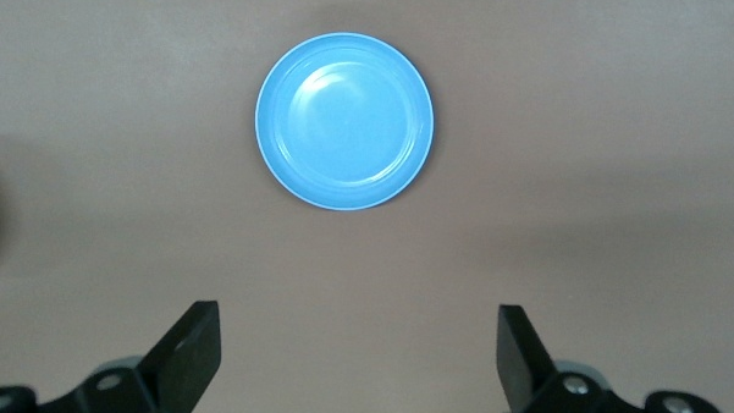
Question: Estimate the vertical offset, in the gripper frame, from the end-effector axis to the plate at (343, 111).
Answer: up 4.9 cm

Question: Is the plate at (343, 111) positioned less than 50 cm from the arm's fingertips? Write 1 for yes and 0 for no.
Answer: 1

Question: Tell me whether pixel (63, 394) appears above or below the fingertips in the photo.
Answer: below

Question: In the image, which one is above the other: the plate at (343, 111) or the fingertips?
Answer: the plate at (343, 111)

